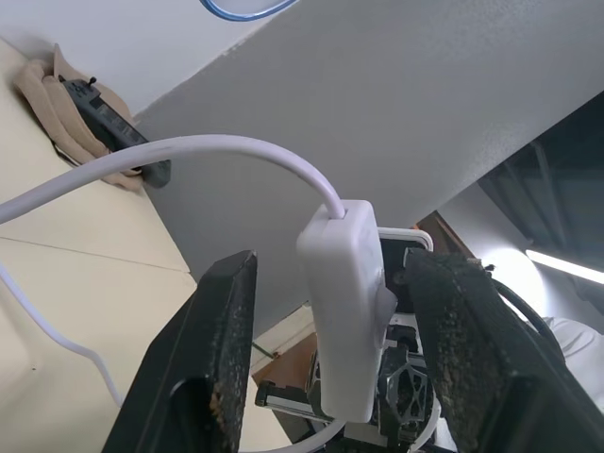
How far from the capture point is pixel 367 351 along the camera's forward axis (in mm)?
95

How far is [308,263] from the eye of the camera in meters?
0.088

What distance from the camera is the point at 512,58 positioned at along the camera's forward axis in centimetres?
82.1

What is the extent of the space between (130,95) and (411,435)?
2.700 feet

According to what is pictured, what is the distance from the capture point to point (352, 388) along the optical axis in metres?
0.101

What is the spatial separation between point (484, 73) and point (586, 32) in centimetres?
24.4

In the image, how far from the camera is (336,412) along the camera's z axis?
107mm

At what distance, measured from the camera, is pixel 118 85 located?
2.344 feet

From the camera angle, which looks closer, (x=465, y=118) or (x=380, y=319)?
(x=380, y=319)

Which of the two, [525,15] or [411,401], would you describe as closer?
[411,401]

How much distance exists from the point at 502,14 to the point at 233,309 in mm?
985

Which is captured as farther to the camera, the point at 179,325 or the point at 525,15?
the point at 525,15

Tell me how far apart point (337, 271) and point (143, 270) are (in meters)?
0.461

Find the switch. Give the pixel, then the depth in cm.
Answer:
(344, 312), 9.0 cm

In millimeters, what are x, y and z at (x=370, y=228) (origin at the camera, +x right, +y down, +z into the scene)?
(18, 0, 98)

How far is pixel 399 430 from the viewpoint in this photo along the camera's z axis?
143 mm

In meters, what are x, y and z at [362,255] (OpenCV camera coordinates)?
(0.014, 0.006, 0.088)

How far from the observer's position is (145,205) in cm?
64.8
